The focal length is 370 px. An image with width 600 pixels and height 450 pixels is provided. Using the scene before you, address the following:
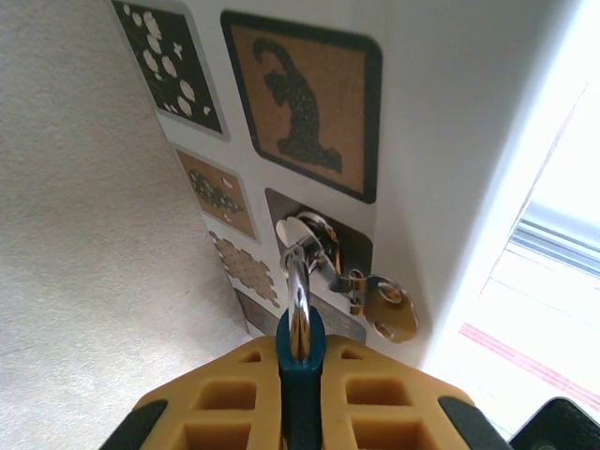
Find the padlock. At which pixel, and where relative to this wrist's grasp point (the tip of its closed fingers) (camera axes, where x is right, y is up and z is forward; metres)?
[298, 320], offset (0.000, 0.016, -0.024)

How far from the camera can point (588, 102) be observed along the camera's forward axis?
54.8 centimetres

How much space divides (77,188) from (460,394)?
94 millimetres

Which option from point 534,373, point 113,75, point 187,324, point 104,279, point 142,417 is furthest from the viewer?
point 534,373

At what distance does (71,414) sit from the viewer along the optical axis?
0.117m

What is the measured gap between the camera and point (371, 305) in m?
0.080

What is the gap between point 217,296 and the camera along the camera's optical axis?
0.502 feet

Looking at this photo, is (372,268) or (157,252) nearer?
(372,268)

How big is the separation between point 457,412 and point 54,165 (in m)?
0.094

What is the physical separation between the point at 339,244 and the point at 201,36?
4.5 cm

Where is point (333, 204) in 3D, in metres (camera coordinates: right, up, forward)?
(0.007, 0.003, 0.068)

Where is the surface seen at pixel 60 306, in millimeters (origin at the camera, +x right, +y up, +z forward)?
(-63, -22, 97)

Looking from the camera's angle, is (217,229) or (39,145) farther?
(217,229)

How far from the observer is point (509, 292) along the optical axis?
0.705 meters

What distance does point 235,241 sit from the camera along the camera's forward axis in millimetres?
117

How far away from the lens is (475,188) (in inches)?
1.82

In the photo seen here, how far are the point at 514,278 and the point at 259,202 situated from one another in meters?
0.775

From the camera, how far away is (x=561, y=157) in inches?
25.43
